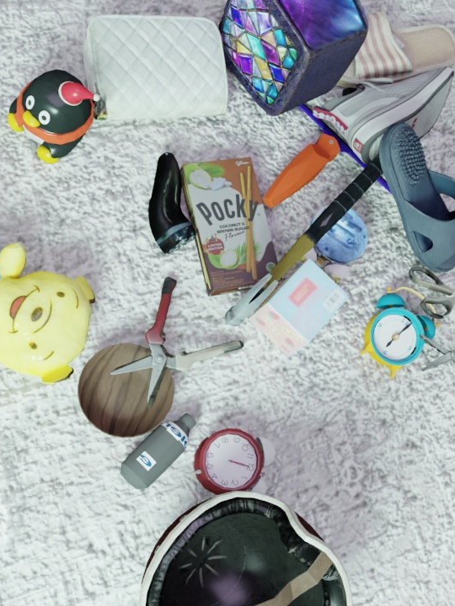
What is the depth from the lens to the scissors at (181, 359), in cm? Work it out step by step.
Edge pixels: (110, 374), (242, 344)
Physical size parallel to the image plane ≈ 17.7 cm
Apparent size = √((242 - 110)² + (374 - 344)²) = 135 px
Focal length ≈ 770 px
Depth = focal length × physical size / apparent size = 770 × 17.7 / 135 = 101.0 cm
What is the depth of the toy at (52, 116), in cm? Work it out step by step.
Edge pixels: (91, 91), (38, 156)
Physical size parallel to the image plane ≈ 10.8 cm
Apparent size = √((91 - 38)² + (156 - 91)²) = 84 px
Depth = focal length × physical size / apparent size = 770 × 10.8 / 84 = 99.0 cm
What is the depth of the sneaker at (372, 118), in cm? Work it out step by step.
Edge pixels: (327, 125), (453, 69)
Physical size parallel to the image plane ≈ 21.6 cm
Apparent size = √((453 - 327)² + (125 - 69)²) = 138 px
Depth = focal length × physical size / apparent size = 770 × 21.6 / 138 = 120.5 cm
